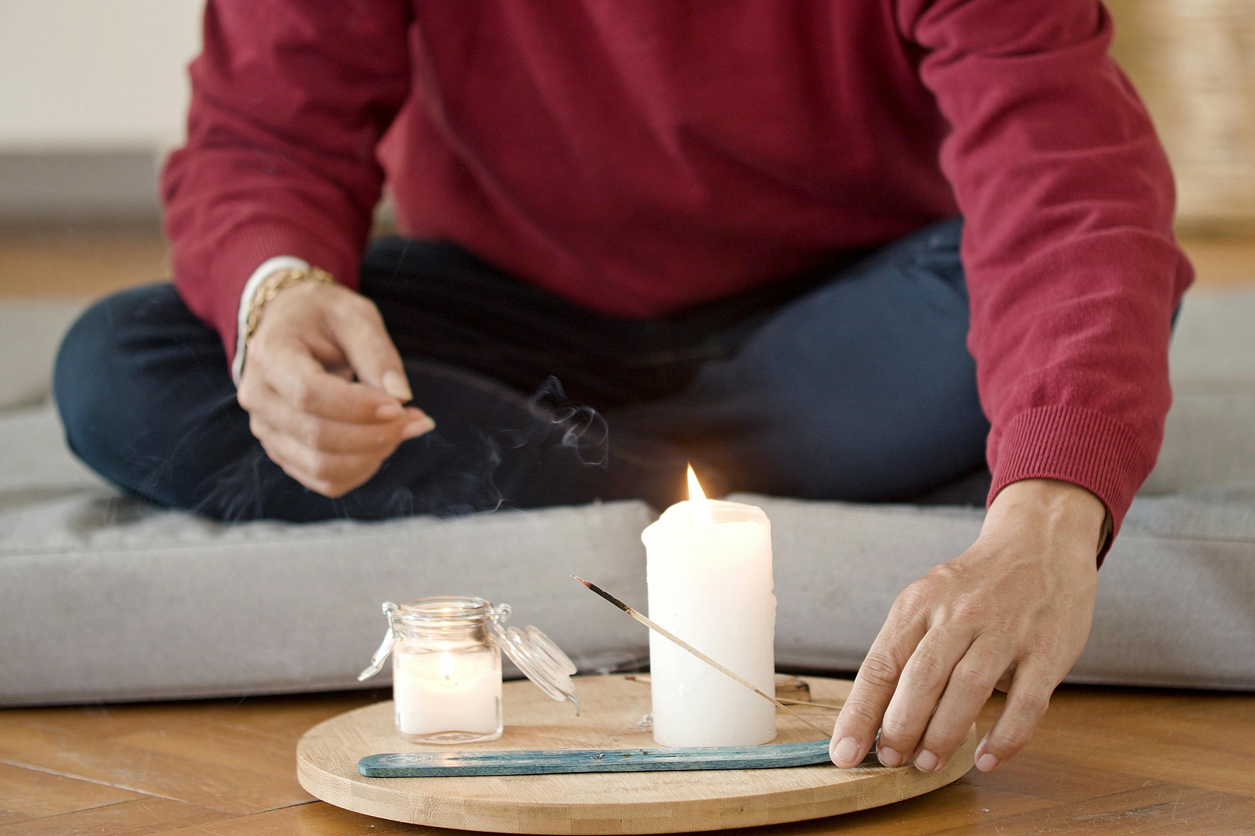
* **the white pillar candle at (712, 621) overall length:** 13.7 cm
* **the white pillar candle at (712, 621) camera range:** 88.2 cm
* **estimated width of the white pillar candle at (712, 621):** 6.1 cm
